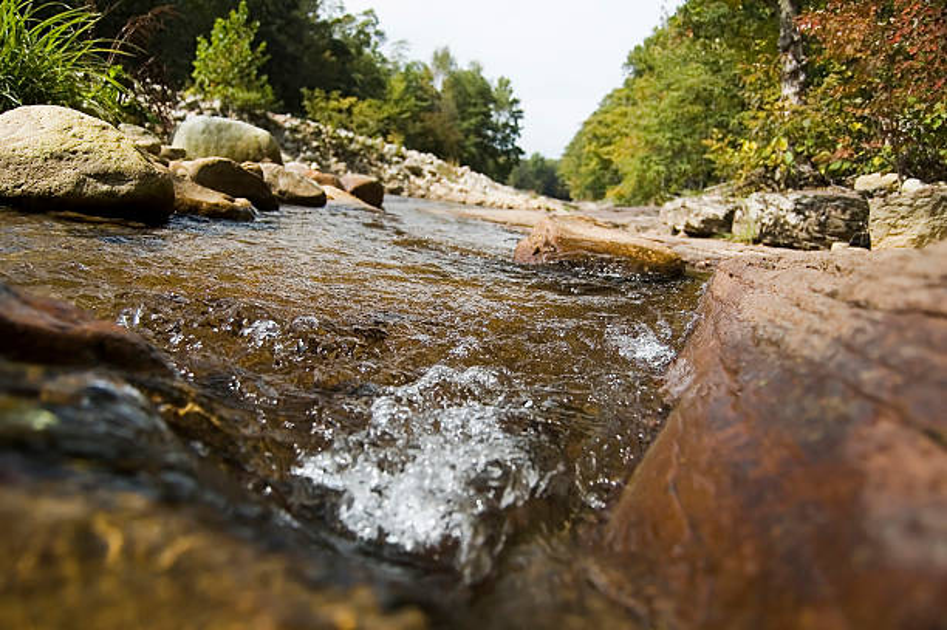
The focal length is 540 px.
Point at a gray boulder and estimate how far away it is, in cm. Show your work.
Position in the image: (802, 219)
Edges: (734, 220), (867, 217)
Size in the image = √((867 - 734)² + (220 - 217)²) = 133 px
Real size ≈ 105.0 cm
Depth = focal length × real size / size in the image = 540 × 105.0 / 133 = 426.3 cm
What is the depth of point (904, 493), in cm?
99.3
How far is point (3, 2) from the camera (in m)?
3.260
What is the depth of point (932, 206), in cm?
356.6
